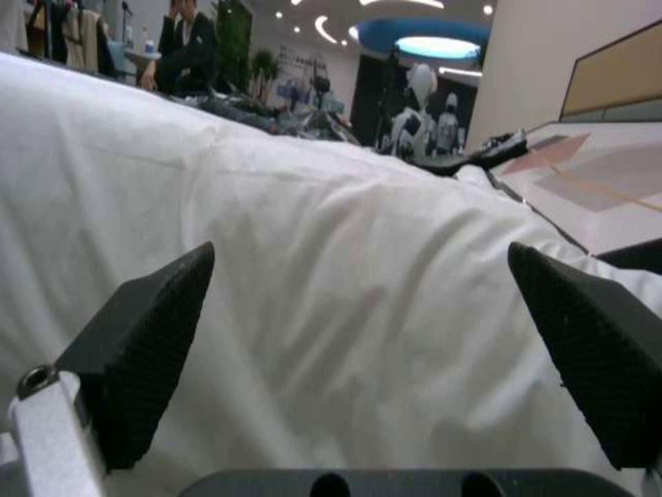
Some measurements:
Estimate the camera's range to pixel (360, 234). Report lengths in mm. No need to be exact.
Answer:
263
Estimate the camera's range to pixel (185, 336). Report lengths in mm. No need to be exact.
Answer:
100
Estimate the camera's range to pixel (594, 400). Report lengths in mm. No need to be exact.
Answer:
86
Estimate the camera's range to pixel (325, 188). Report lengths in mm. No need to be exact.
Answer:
273
